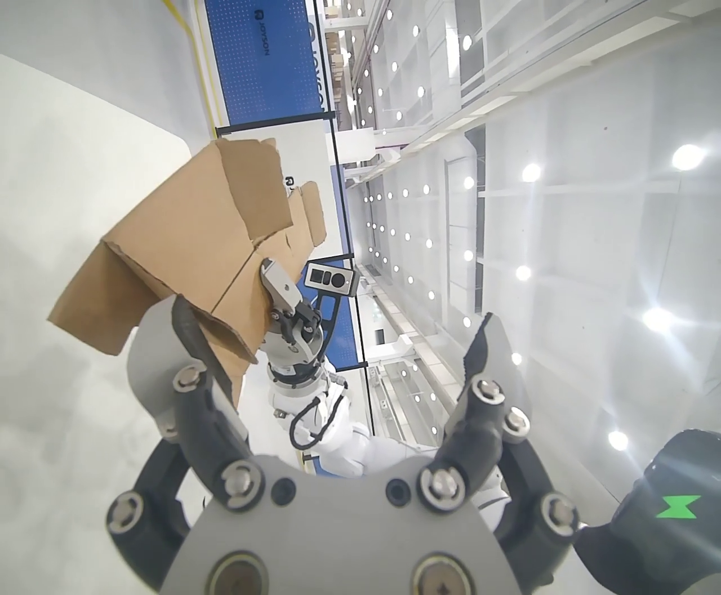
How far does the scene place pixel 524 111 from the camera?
3.404m

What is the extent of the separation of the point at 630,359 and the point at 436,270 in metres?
3.734

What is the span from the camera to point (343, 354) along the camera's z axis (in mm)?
3566

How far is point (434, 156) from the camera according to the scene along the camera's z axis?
5.315 m

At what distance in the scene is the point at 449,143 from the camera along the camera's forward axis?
487.0 centimetres

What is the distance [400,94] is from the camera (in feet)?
17.670

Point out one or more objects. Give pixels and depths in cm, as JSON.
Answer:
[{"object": "carton", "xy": [186, 247], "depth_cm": 14.2}]

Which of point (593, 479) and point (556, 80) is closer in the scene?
point (556, 80)

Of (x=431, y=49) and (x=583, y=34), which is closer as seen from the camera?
(x=583, y=34)

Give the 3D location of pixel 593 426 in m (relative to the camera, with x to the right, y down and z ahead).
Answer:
(3.304, 1.638, 3.352)

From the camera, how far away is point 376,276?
7413 mm

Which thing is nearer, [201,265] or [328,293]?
[201,265]

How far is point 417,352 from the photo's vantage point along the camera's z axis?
6.504 metres

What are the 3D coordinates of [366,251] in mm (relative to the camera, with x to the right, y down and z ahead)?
(606, -1382, 7321)

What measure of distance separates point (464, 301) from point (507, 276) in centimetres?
124.4

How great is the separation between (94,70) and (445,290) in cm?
602.8

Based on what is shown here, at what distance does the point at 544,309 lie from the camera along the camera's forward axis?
3766mm

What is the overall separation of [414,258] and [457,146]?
2.664 m
